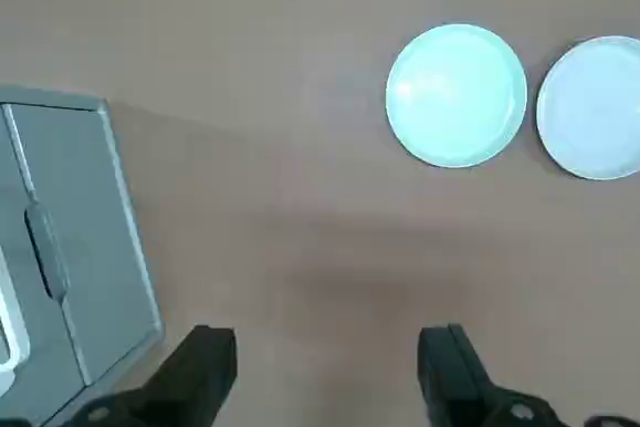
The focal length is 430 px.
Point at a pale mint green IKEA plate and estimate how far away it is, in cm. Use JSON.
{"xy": [455, 89], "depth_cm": 57.4}
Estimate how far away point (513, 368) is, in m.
0.623
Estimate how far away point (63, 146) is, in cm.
49.7
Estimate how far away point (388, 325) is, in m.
0.618
